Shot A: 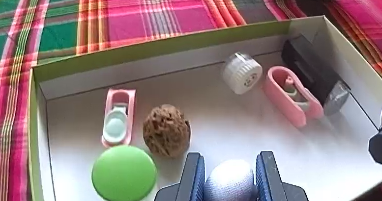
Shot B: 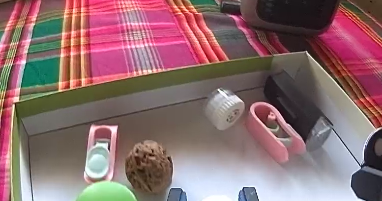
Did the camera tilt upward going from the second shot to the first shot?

No

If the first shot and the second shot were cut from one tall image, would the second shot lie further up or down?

Up

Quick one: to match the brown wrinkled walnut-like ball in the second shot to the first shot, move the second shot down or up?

Up

